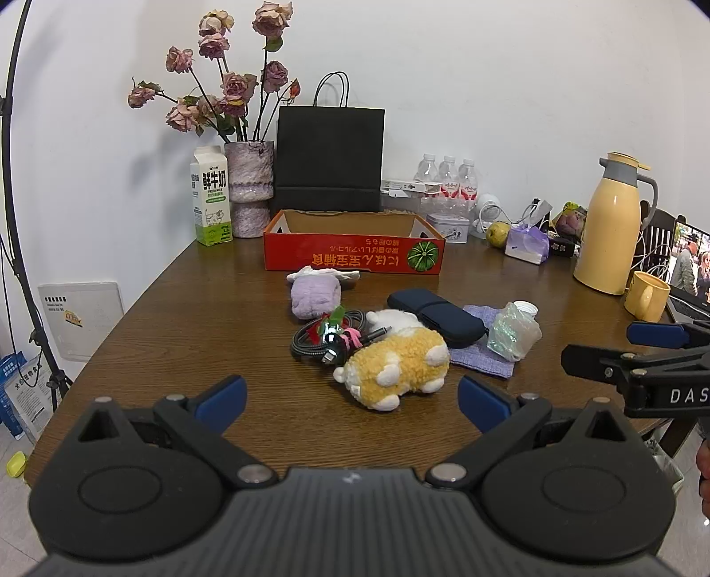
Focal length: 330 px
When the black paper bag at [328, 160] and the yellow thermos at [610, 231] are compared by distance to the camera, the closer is the yellow thermos.
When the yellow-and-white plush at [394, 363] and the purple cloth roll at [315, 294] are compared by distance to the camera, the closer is the yellow-and-white plush.
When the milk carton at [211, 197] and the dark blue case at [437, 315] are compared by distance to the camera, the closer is the dark blue case.
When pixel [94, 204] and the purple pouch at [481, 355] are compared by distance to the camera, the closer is the purple pouch at [481, 355].
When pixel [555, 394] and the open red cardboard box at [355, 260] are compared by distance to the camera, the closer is pixel [555, 394].
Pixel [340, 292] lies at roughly 52 centimetres from the camera.
